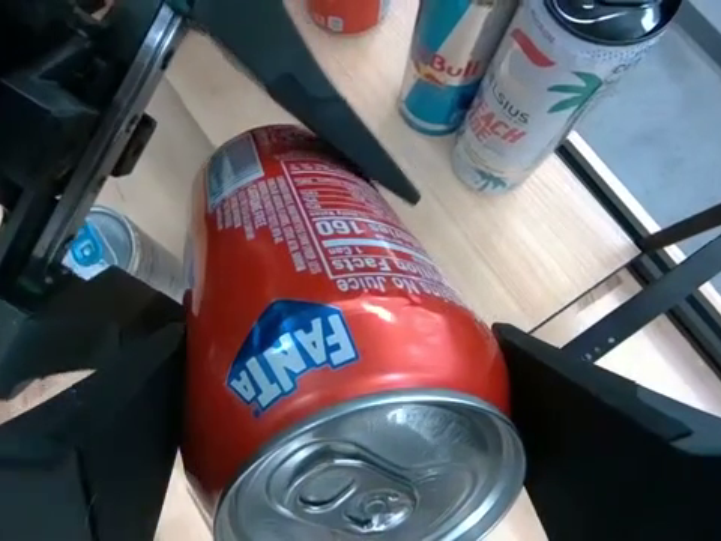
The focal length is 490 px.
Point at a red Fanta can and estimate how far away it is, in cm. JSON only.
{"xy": [352, 442], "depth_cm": 7.3}
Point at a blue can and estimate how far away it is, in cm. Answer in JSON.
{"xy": [461, 24], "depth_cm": 23.9}
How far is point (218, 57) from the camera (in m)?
0.373
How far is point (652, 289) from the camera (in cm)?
18.3
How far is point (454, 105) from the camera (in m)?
0.305
